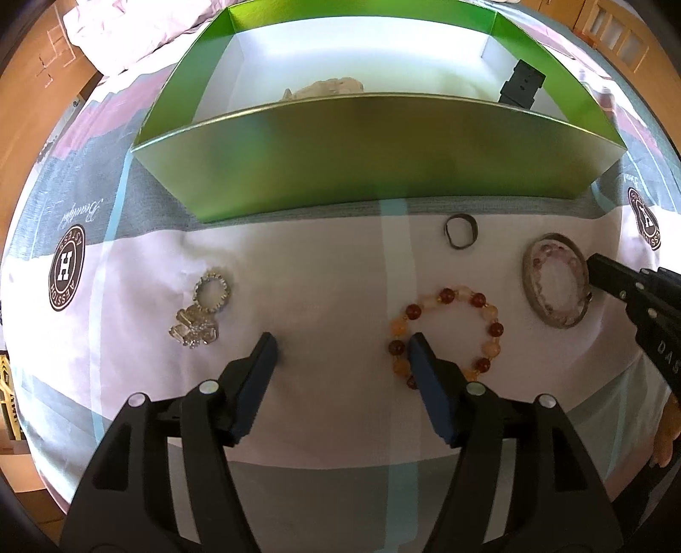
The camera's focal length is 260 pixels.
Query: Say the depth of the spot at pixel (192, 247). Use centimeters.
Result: 13.6
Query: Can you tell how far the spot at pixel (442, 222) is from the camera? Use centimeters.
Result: 13.6
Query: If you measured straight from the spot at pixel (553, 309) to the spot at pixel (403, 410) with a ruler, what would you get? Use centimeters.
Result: 10.8
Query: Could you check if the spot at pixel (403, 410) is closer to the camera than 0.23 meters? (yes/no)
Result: Yes
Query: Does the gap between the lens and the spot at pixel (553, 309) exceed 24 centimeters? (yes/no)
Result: No
